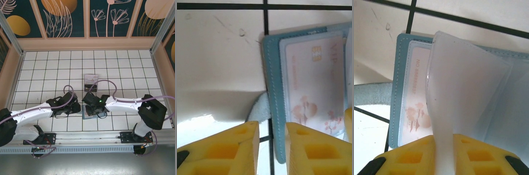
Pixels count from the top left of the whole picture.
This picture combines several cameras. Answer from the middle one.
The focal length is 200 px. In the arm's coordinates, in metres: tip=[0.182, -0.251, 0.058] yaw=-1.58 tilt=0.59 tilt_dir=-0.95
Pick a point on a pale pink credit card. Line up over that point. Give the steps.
Pale pink credit card: at (314, 83)
Going straight down, the gripper lands at: (238, 100)
Error right in the picture: about 0.063 m
Error up in the picture: about 0.006 m
Picture right, in the arm's axes = (cos(yaw), sin(yaw)) = (cos(-1.58), sin(-1.58)) = (-0.009, -1.000)
Picture up, in the arm's axes = (-sin(yaw), cos(yaw)) = (1.000, -0.009)
Move = error right * picture right + error up * picture up = 0.063 * (-0.009, -1.000) + 0.006 * (1.000, -0.009) = (0.005, -0.063) m
Goal = tip + move = (0.182, -0.251) + (0.005, -0.063) = (0.187, -0.314) m
Length of the move = sqrt(0.005^2 + (-0.063)^2) = 0.063 m
Lined up before moving (within 0.02 m)? 0.063 >= 0.02, so no
